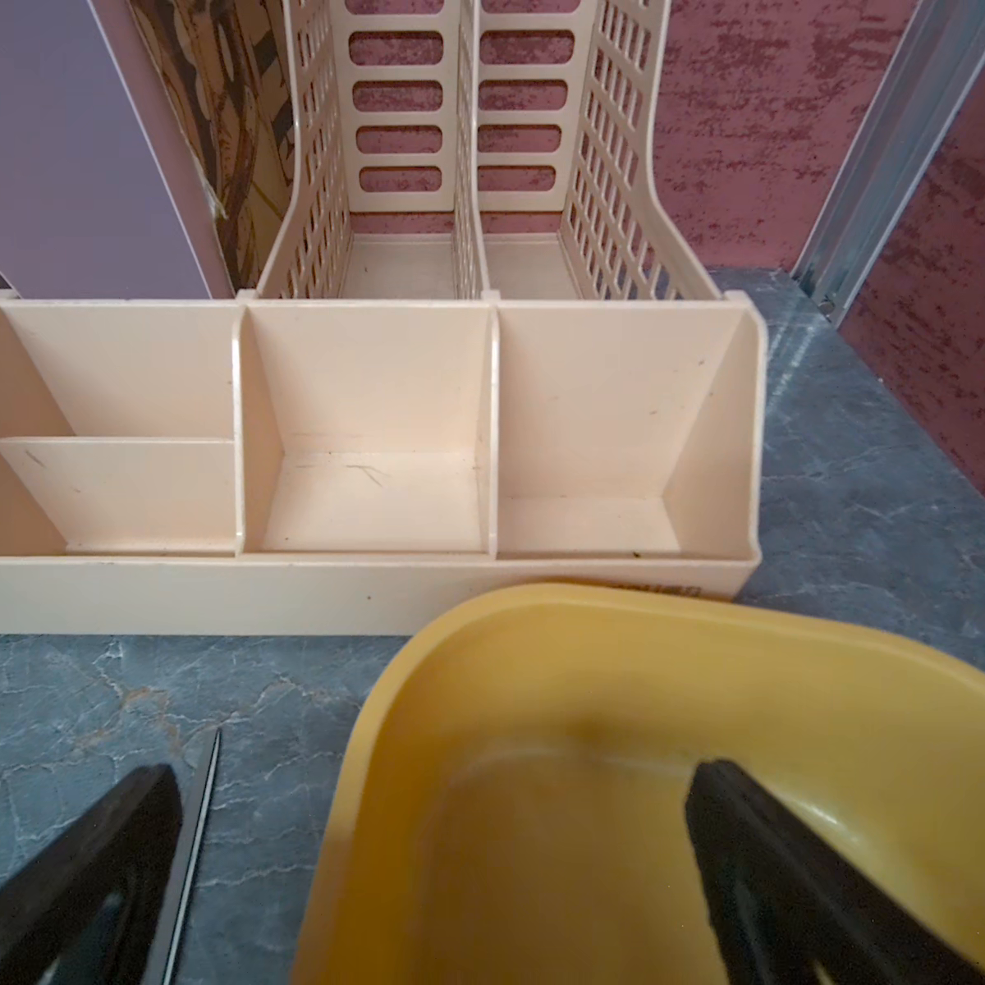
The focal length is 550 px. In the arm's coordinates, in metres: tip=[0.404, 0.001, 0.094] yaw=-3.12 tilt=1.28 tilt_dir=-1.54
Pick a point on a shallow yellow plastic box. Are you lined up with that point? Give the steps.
Shallow yellow plastic box: pixel (508, 863)
Going straight down, the gripper lands at: (433, 917)
Offset right in the picture ≈ 0.021 m
Offset up in the picture ≈ 0.013 m
Picture right, in the arm's axes = (cos(yaw), sin(yaw)) = (cos(-3.12), sin(-3.12)) = (-1.000, -0.022)
Picture up, in the arm's axes = (-sin(yaw), cos(yaw)) = (0.022, -1.000)
Move = offset right · picture right + offset up · picture up = 0.021 · (-1.000, -0.022) + 0.013 · (0.022, -1.000) = (-0.021, -0.013) m
Goal = tip + move = (0.404, 0.001) + (-0.021, -0.013) = (0.383, -0.012) m
Distance to move = √((-0.021)² + (-0.013)²) = 0.025 m
Lined up (within 0.02 m)? 0.025 ≥ 0.02, so no
